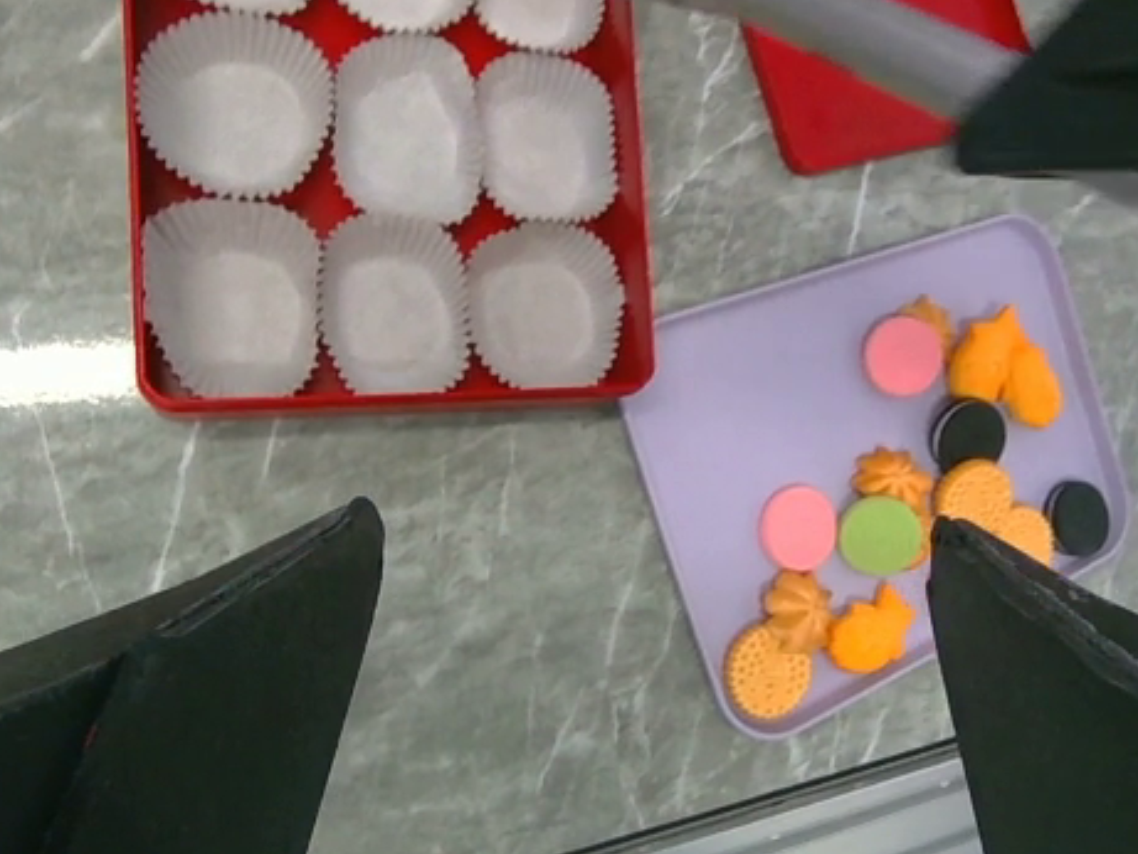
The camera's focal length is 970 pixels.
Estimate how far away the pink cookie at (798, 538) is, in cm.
50.8
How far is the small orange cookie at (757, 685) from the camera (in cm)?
47.2
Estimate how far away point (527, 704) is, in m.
0.444
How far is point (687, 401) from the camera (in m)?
0.489
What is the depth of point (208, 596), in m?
0.104
